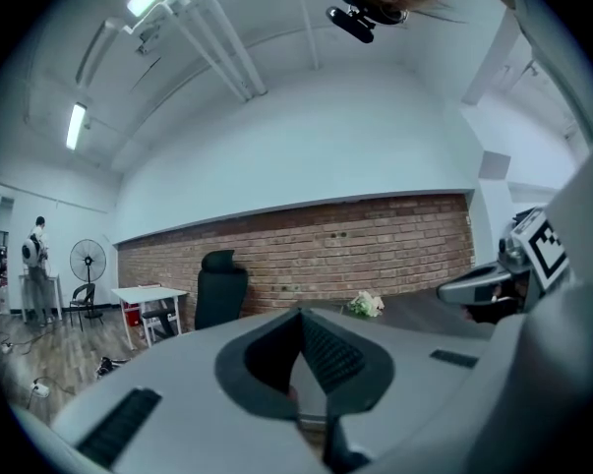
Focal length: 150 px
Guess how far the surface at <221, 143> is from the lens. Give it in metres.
Roughly 1.238 metres.
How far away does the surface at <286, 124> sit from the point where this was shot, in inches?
Around 41.8 inches.
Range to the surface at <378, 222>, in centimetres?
Approximately 93.4 centimetres.
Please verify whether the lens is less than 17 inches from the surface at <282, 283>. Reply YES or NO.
NO
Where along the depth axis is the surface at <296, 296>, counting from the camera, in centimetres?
I'd say 101.1 centimetres.
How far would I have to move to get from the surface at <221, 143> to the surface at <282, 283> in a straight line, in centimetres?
It comes to 143.0 centimetres.
